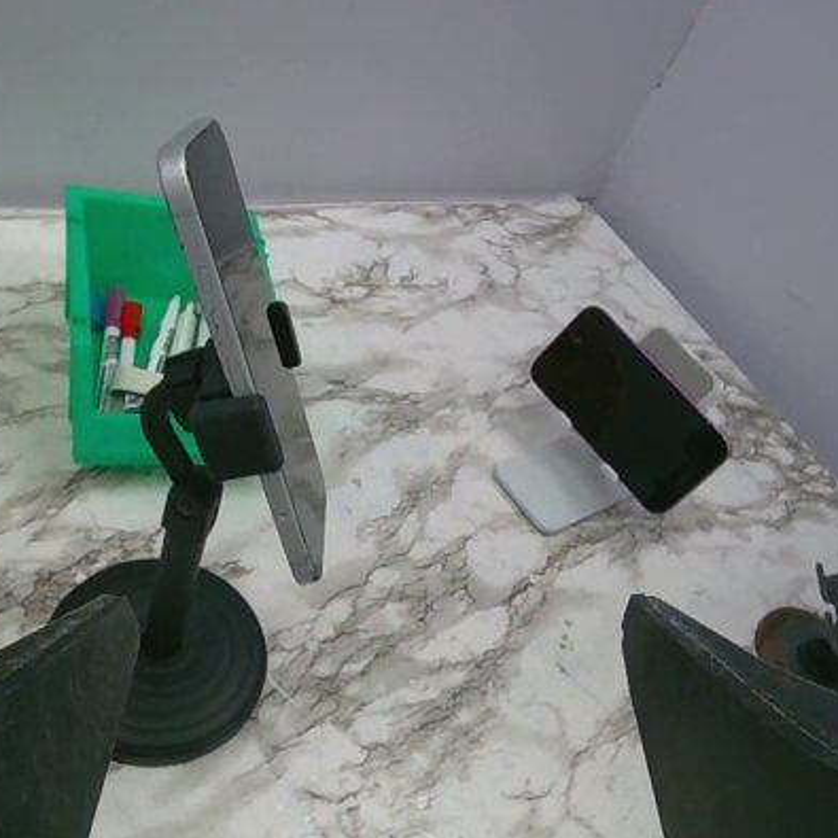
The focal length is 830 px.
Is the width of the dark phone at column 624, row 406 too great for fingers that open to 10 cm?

No.

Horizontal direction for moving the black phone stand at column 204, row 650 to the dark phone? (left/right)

Right.

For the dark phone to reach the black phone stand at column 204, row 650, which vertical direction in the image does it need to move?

Down.

